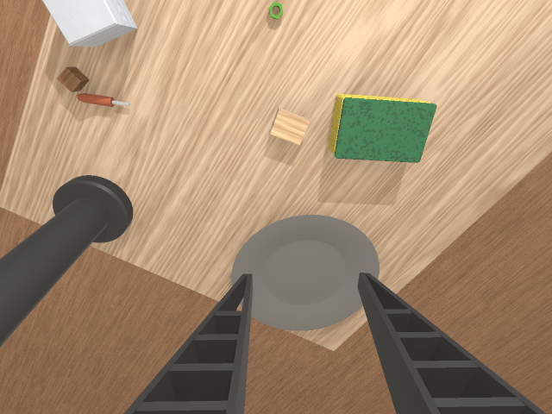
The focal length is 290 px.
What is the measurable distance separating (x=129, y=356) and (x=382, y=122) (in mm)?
2102

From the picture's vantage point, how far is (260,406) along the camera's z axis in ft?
7.031

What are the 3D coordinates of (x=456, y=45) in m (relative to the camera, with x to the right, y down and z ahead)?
(0.196, -0.175, 0.317)

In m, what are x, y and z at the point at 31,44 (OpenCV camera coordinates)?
(-0.877, -0.583, 1.050)

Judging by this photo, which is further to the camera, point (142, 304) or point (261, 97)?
point (142, 304)

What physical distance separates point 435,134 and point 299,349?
1816 millimetres

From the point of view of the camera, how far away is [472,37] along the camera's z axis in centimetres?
31.5

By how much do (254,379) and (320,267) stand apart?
6.252 ft

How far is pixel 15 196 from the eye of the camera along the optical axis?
374 mm

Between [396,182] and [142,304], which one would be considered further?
[142,304]

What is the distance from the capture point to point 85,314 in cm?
165.3

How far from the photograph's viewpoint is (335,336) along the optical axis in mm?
522

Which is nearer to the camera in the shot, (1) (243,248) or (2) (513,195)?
(1) (243,248)

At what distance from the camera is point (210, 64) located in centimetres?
31.5

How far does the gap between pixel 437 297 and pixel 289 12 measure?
6.061ft

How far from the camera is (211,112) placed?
1.108 ft

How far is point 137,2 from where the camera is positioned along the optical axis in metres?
0.287
